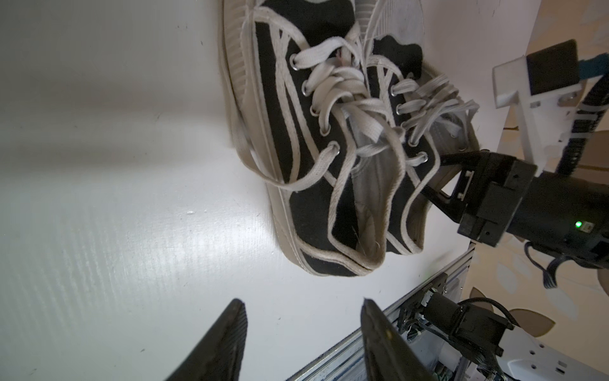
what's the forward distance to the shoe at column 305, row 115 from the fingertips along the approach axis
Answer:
Estimated 0.076 m.
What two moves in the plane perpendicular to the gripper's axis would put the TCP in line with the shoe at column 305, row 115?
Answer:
Shift 0.001 m to the right and 0.067 m up.
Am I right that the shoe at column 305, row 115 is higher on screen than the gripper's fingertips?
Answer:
Yes.
